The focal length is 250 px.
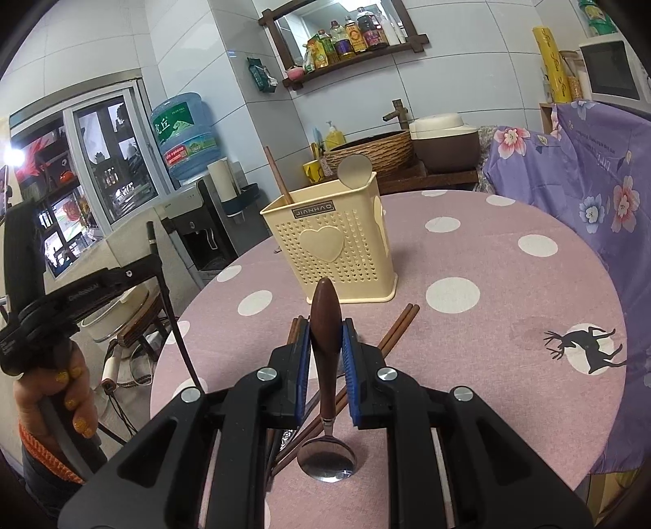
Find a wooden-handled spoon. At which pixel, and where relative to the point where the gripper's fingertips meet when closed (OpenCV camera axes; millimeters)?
(326, 326), offset (-1, -8, -17)

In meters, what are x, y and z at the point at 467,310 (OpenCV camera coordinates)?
(0.165, 0.055, 0.255)

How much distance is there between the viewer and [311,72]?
0.97 meters

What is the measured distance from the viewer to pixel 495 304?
0.797ft

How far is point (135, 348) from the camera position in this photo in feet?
1.83

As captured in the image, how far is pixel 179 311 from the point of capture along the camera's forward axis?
1.07 m

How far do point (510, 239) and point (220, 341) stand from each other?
1.635 feet

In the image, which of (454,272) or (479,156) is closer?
(454,272)

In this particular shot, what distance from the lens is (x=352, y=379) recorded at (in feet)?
0.25

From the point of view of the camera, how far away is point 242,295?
0.47 metres

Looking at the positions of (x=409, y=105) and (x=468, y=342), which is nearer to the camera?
(x=468, y=342)

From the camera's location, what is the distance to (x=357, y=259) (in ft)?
0.99

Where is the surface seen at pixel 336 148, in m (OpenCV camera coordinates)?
(0.048, -0.511, 1.040)

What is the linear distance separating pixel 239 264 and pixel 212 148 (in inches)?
26.39

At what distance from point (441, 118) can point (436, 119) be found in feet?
0.06

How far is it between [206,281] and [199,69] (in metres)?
1.09

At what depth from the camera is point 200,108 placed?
858mm

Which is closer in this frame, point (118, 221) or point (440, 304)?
point (440, 304)
